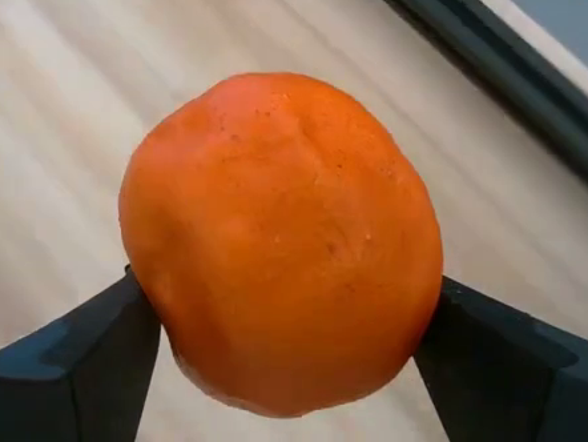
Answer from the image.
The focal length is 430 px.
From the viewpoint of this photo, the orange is 7.3 centimetres away.
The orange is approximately 5.7 centimetres in width.
